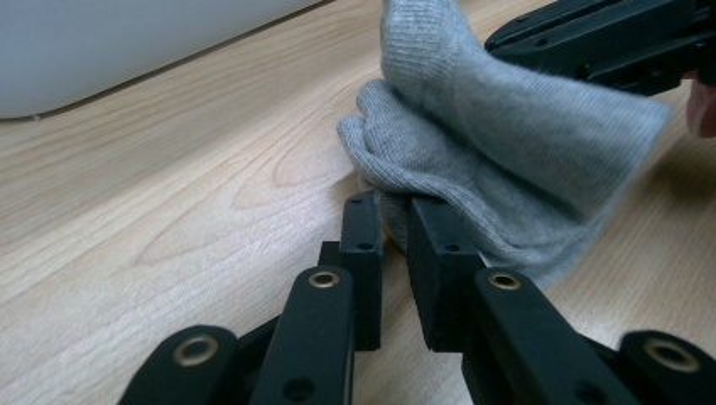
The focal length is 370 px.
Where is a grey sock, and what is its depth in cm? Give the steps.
Position in the image: (505, 139)
Edges: (361, 91), (608, 213)
Apparent size = √((608 - 361)² + (213 - 91)²) = 275 px
Real size ≈ 6.5 cm
Distance from the camera = focal length · real size / apparent size = 370 · 6.5 / 275 = 8.7 cm
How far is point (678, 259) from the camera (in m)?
0.128
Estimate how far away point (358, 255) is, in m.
0.071
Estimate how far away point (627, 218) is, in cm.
13.4
